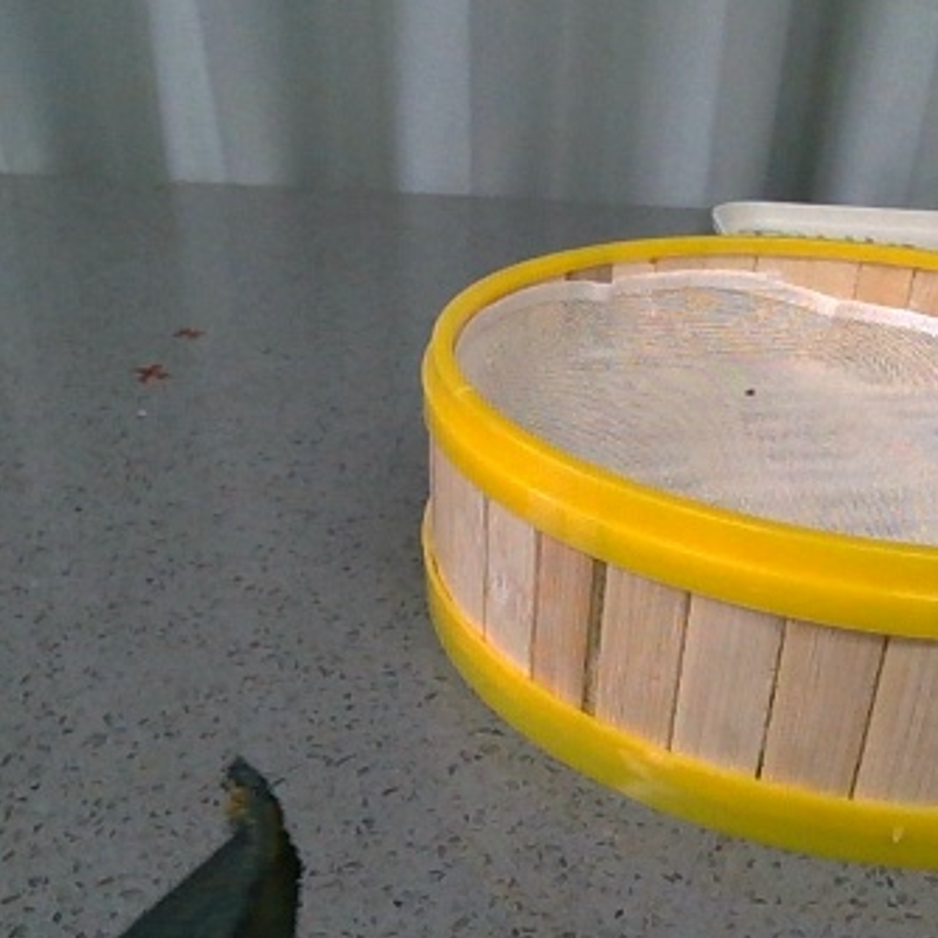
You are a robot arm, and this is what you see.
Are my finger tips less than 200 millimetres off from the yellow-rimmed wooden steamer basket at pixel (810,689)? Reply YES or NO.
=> YES
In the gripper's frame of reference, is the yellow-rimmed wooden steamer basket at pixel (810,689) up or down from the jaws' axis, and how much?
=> down 39 millimetres
